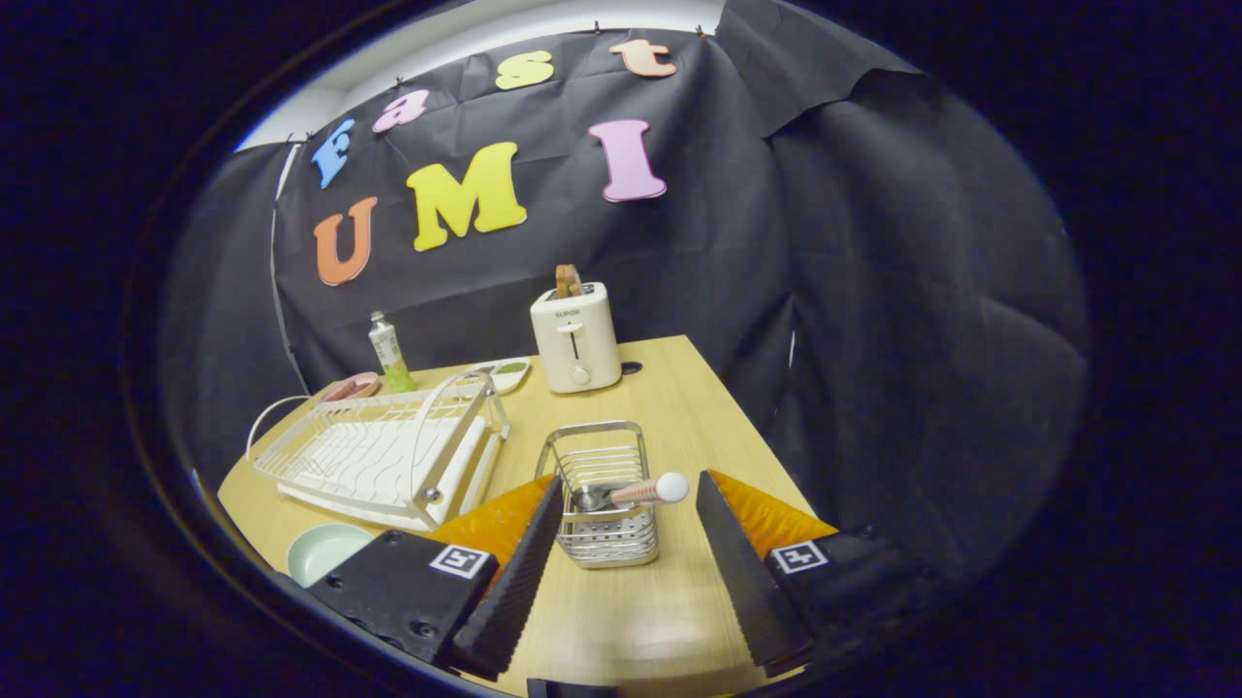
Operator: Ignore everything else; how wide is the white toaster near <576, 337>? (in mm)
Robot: 122 mm wide.
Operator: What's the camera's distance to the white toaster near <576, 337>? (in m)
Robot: Close to 0.450 m.
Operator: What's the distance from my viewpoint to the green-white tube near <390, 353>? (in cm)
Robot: About 52.3 cm.
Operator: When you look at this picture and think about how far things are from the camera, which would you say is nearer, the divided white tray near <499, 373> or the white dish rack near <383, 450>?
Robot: The white dish rack, by the look of it.
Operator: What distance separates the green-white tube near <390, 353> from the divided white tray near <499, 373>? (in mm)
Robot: I get 261 mm.
